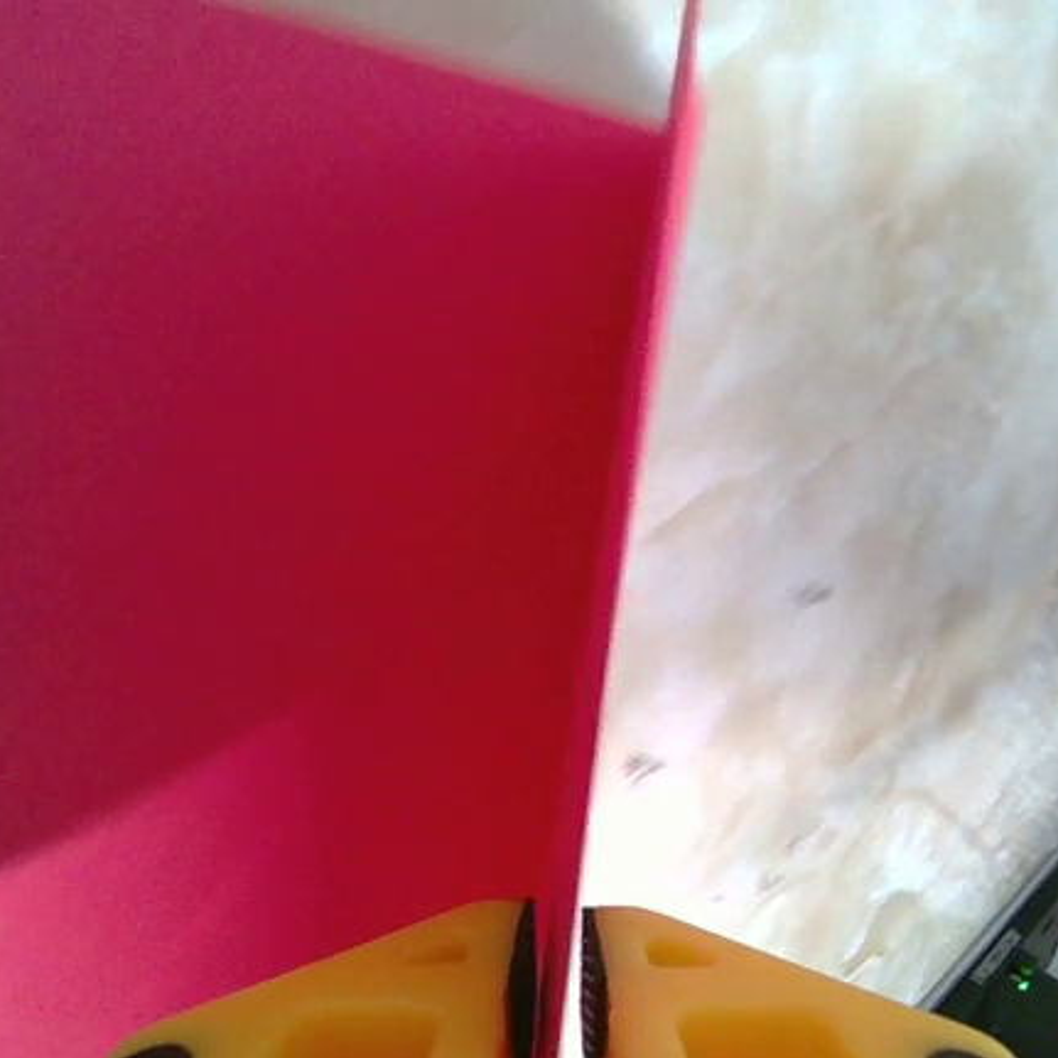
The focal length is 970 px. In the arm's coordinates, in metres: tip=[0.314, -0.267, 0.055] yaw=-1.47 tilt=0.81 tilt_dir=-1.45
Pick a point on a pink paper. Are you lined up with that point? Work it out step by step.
Pink paper: at (229, 330)
Where the gripper would land, going straight down: (326, 777)
Error right in the picture ≈ -0.006 m
Error up in the picture ≈ 0.055 m
Picture right, in the arm's axes = (cos(yaw), sin(yaw)) = (cos(-1.47), sin(-1.47)) = (0.101, -0.995)
Picture up, in the arm's axes = (-sin(yaw), cos(yaw)) = (0.995, 0.101)
Move = error right * picture right + error up * picture up = -0.006 * (0.101, -0.995) + 0.055 * (0.995, 0.101) = (0.054, 0.012) m
New position = tip + move = (0.314, -0.267) + (0.054, 0.012) = (0.368, -0.255) m
Distance to move = sqrt(0.054^2 + 0.012^2) = 0.055 m
Lined up (within 0.02 m)? 0.055 >= 0.02, so no
